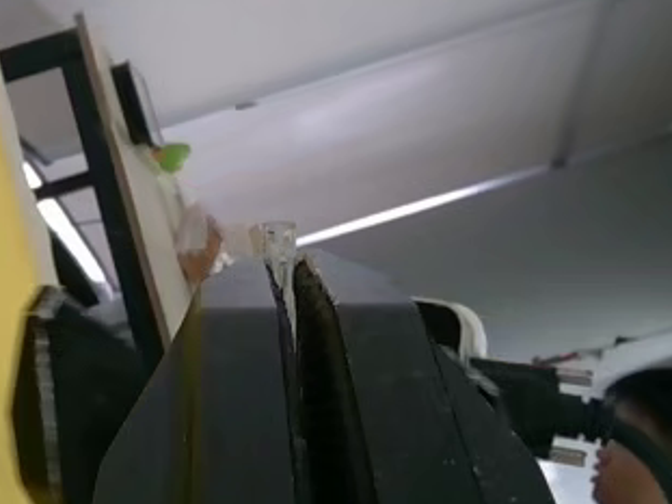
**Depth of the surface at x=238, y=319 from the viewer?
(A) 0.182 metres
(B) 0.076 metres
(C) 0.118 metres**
B

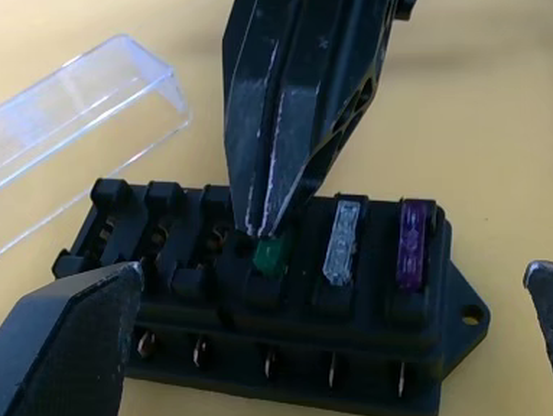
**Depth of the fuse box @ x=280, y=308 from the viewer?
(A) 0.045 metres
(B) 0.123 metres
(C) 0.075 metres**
B

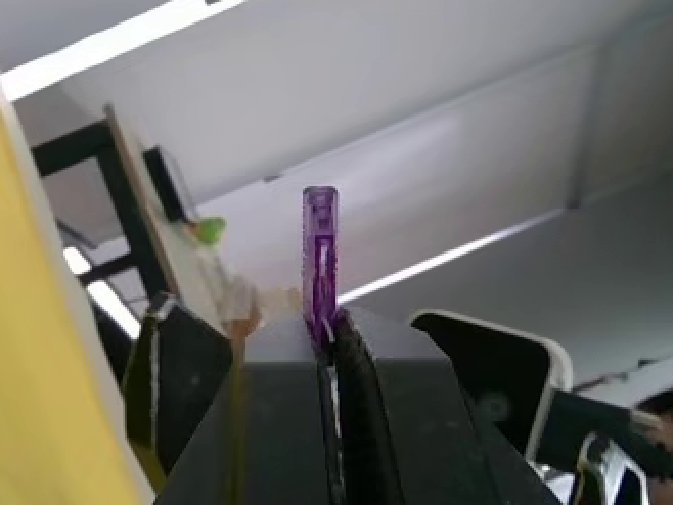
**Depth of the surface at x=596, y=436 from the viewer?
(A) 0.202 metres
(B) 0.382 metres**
A

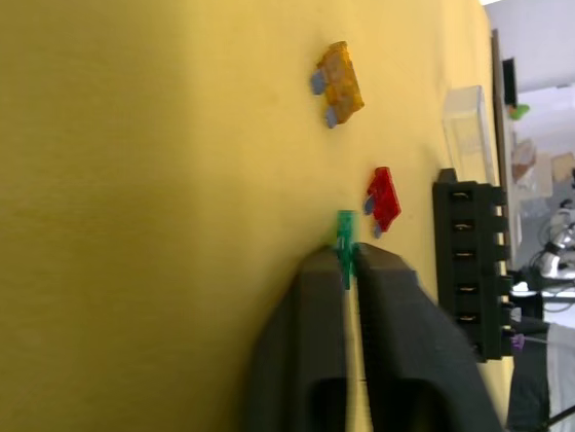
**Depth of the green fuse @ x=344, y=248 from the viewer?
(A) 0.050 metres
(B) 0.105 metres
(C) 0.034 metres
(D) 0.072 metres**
B

